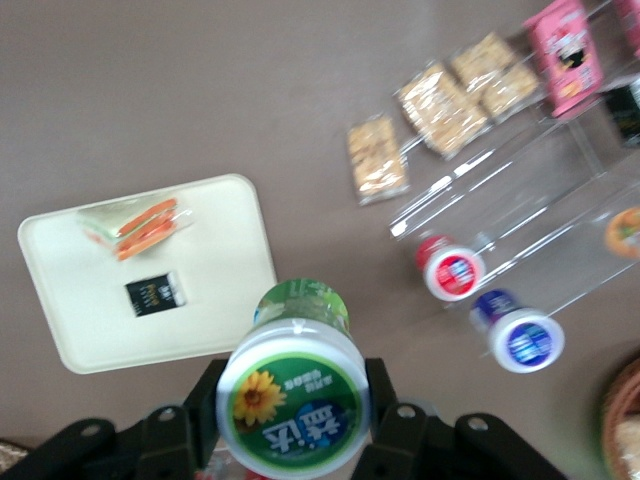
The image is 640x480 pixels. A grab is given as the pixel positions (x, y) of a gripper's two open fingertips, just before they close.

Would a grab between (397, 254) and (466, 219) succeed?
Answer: No

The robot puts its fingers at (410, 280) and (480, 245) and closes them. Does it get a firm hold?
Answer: Yes

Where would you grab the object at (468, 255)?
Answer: [[420, 290], [476, 244]]

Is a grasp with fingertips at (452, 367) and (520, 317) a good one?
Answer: No

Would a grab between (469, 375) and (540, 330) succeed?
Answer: No

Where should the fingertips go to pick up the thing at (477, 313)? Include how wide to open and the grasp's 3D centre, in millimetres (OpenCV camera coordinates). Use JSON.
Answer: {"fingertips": [[482, 356], [549, 303]], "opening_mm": 81, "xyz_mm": [184, 86, 368]}

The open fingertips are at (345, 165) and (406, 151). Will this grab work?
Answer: Yes

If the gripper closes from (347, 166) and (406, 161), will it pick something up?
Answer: Yes

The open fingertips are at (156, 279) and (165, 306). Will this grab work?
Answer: No

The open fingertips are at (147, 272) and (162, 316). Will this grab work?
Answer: Yes

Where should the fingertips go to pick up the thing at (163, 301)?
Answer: [[145, 270], [163, 318]]

